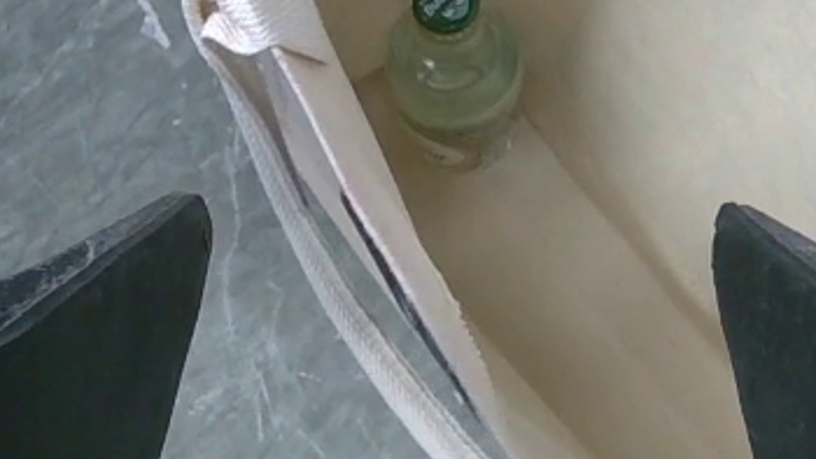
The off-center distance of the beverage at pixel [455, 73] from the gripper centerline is 8 mm left.
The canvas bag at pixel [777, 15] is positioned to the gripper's right.
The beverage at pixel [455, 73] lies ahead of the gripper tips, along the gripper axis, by 180 mm.
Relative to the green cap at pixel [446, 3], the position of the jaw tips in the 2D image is lower.
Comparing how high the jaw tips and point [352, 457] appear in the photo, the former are higher.
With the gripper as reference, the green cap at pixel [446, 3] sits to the left.
